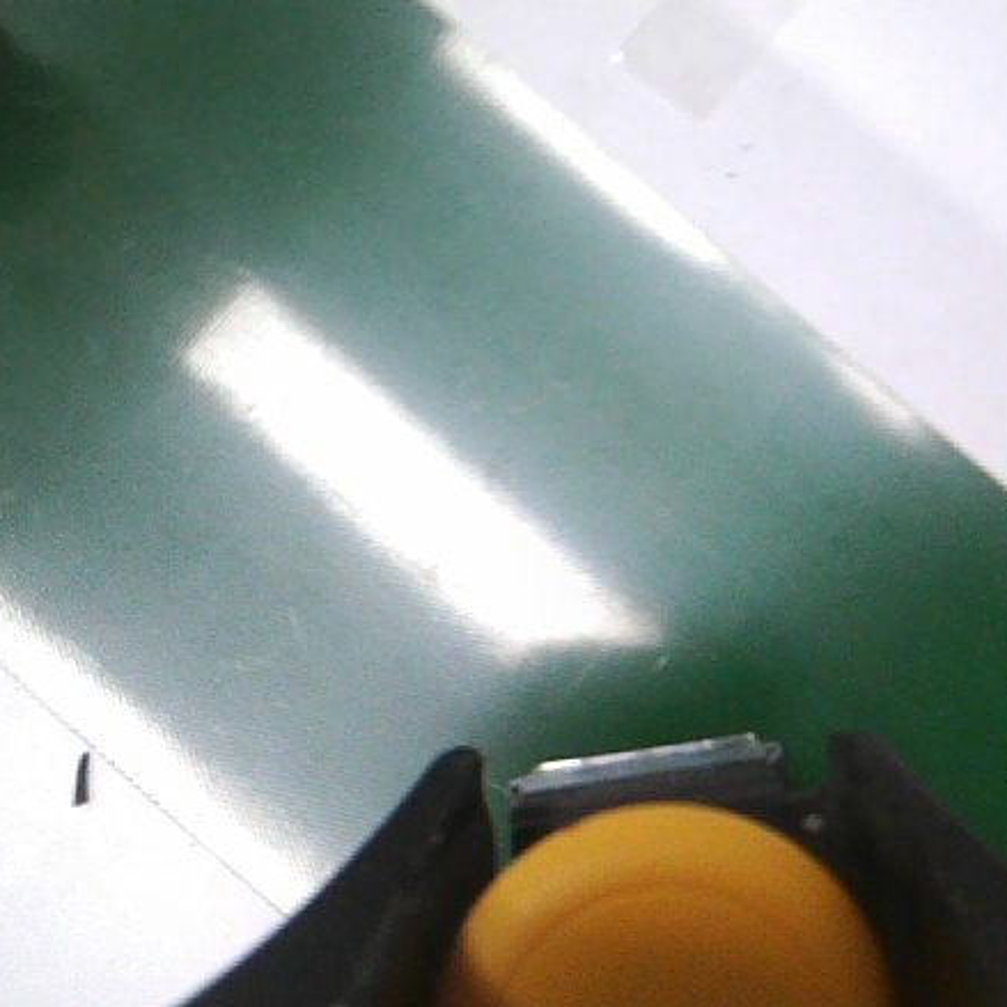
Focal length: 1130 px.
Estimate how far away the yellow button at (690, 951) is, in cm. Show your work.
True size ~ 3.3 cm
Edges: (455, 951), (877, 951)
Size in pixels = 877 - 455 = 422 px
Distance from the camera = focal length * true size / size in pixels = 1130 * 3.3 / 422 = 8.8 cm
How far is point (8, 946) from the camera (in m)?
0.274
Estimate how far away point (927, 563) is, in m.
0.216
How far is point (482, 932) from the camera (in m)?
0.090
